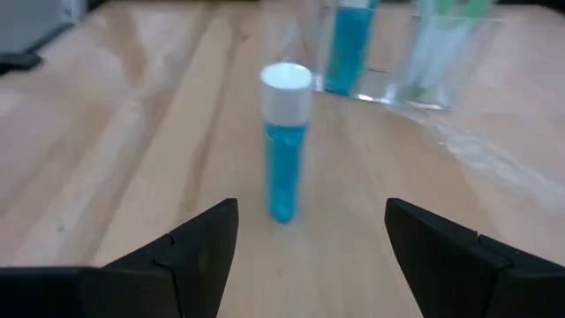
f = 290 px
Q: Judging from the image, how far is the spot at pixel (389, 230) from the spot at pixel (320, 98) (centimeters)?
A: 18.4
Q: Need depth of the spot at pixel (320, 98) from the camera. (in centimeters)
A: 26.6
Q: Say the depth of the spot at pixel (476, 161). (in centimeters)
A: 20.9
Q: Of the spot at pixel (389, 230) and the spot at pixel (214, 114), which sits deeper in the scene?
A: spot at pixel (214, 114)
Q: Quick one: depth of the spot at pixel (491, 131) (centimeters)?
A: 23.5
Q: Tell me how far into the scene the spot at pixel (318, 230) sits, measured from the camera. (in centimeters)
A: 16.8
